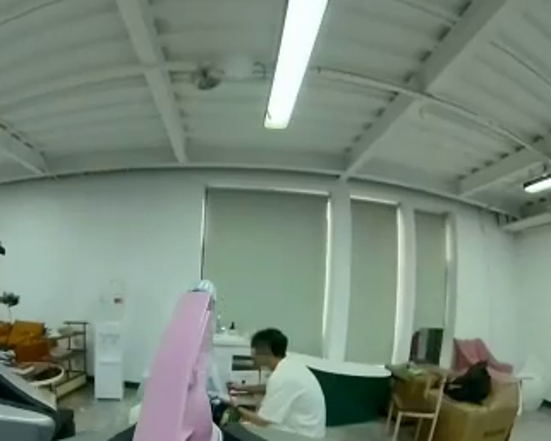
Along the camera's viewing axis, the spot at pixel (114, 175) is 277 centimeters out.
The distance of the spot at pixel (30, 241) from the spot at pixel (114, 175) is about 139 centimeters.
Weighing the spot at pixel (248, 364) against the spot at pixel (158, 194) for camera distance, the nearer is the spot at pixel (248, 364).
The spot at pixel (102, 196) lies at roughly 268 centimeters from the camera.
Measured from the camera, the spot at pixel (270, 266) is 296 centimeters away.
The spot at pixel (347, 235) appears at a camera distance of 315 centimeters.
